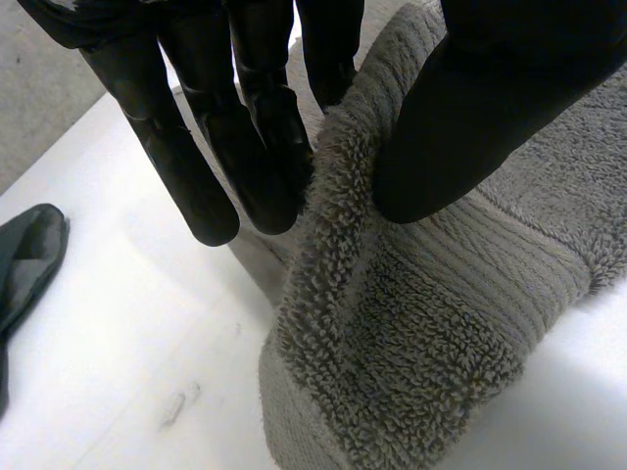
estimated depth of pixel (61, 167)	49.4 cm
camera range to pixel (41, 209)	34.3 cm
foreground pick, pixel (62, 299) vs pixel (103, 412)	pixel (103, 412)
